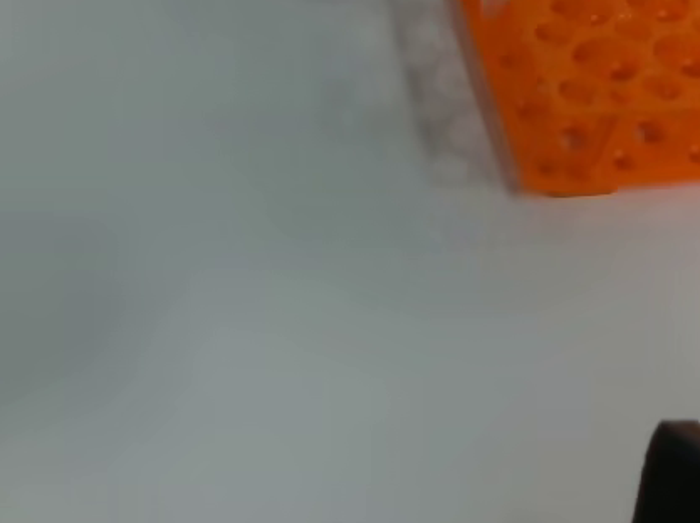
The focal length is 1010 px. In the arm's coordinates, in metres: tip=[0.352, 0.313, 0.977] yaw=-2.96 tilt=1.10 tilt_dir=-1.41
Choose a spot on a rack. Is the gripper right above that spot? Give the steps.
Rack: at (618, 42)
Going straight down, the gripper lands: below the picture
Error right in the picture ~ 0.153 m
Error up in the picture ~ 0.250 m
Picture right, in the arm's axes = (cos(yaw), sin(yaw)) = (cos(-2.96), sin(-2.96)) = (-0.984, -0.181)
Picture up, in the arm's axes = (-sin(yaw), cos(yaw)) = (0.181, -0.984)
Move = error right * picture right + error up * picture up = 0.153 * (-0.984, -0.181) + 0.250 * (0.181, -0.984) = (-0.105, -0.274) m
Goal = tip + move = (0.352, 0.313) + (-0.105, -0.274) = (0.247, 0.039) m
Distance to move = sqrt((-0.105)**2 + (-0.274)**2) = 0.293 m
Lined up (within 0.02 m)? 0.293 >= 0.02, so no
